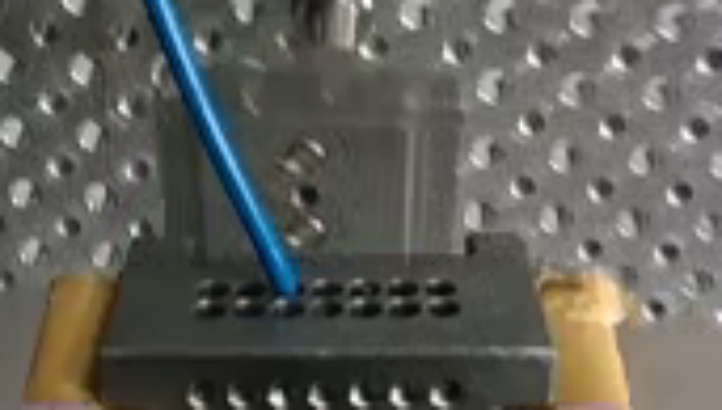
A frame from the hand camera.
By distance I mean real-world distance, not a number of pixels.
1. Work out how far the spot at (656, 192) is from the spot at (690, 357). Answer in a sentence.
My estimate is 6 cm.
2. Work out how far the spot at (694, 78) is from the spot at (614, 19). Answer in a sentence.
My estimate is 2 cm.
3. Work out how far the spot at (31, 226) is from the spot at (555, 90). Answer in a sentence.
My estimate is 13 cm.
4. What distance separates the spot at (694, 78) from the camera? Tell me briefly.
Roughly 28 cm from the viewpoint.
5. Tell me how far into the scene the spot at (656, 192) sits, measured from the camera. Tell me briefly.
Approximately 30 cm.
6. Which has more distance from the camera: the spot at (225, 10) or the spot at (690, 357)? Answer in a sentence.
The spot at (690, 357) is more distant.
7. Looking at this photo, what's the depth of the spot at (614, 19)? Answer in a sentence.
It's roughly 27 cm from the lens.
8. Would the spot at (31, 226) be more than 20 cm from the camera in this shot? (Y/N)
Y
